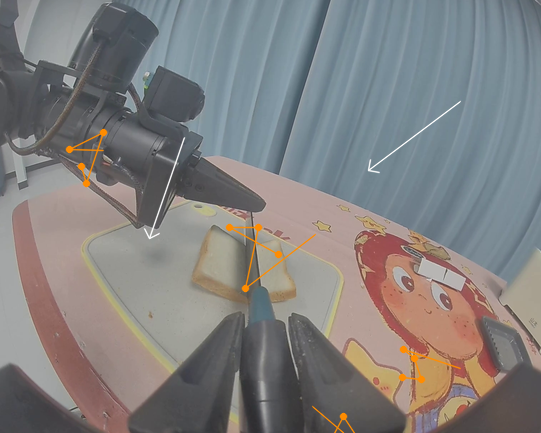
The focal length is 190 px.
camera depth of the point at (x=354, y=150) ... 0.925 meters
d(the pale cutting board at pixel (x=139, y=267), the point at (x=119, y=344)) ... 0.078 meters
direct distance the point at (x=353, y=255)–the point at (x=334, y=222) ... 0.102 meters
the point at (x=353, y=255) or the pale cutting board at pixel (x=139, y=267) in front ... The pale cutting board at pixel (x=139, y=267)
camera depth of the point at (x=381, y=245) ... 0.326 meters
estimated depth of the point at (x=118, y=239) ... 0.173 meters
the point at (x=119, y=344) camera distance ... 0.090 meters
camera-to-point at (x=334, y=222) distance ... 0.364 meters
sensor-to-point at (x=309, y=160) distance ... 1.006 meters
